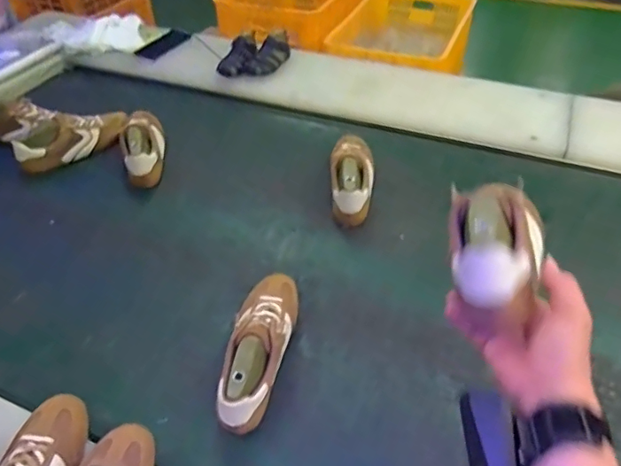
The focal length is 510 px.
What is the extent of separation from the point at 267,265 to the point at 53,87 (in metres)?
0.888

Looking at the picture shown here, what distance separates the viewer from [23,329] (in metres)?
0.898

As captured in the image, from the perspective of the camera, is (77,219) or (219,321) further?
(77,219)

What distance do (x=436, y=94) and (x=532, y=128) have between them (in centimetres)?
24.9

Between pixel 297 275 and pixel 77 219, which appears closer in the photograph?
pixel 297 275

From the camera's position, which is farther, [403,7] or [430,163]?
[403,7]

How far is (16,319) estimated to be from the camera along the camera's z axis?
0.903 m

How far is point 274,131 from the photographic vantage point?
1223mm

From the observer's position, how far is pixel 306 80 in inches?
51.83

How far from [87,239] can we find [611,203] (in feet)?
3.269

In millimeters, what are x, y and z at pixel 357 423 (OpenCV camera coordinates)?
(63, 255, 675)

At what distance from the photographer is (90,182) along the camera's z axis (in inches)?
43.13

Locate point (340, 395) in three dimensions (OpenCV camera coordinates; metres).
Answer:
(0.042, 0.226, 0.704)

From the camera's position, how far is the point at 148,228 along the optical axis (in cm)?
100.4

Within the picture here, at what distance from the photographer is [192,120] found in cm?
123.8

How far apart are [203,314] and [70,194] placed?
0.445 metres

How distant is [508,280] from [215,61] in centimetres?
111.2

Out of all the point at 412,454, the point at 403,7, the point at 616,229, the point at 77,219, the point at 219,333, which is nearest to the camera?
the point at 412,454

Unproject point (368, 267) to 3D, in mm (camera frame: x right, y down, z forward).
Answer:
(104, 63, 904)

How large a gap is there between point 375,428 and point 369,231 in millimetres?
398

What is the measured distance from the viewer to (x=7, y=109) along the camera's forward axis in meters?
1.148

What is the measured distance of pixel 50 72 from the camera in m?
1.425

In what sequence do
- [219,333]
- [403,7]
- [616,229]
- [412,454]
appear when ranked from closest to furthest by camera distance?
[412,454]
[219,333]
[616,229]
[403,7]
